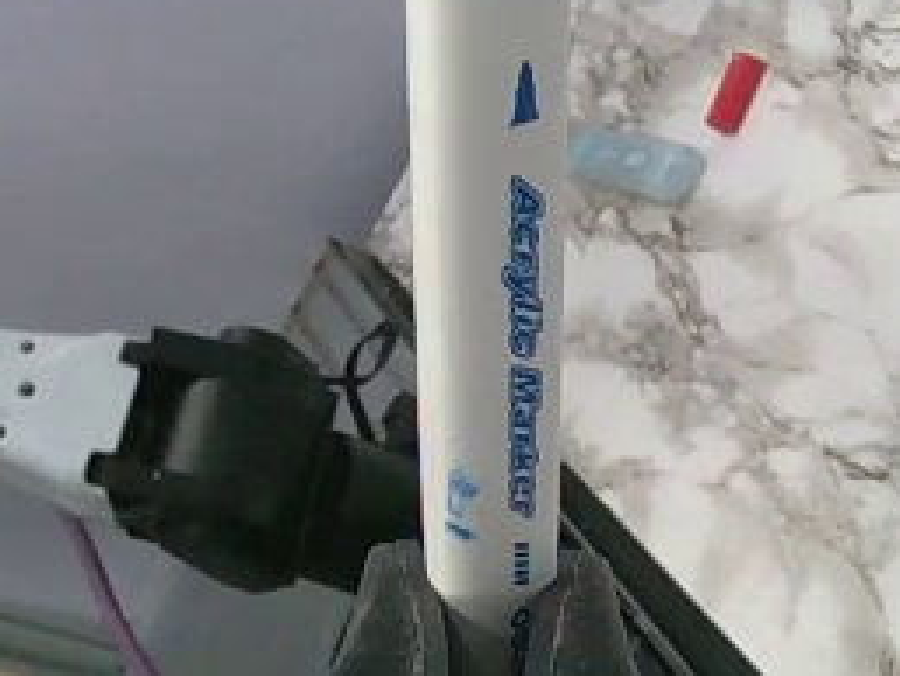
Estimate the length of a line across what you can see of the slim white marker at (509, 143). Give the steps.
Real size ≈ 1.2 cm
Opposite edges: (411, 143), (565, 143)
Size in the image = 565 − 411 = 154 px
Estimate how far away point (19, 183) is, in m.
0.742
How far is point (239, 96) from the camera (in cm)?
76.8
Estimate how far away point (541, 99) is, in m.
0.105
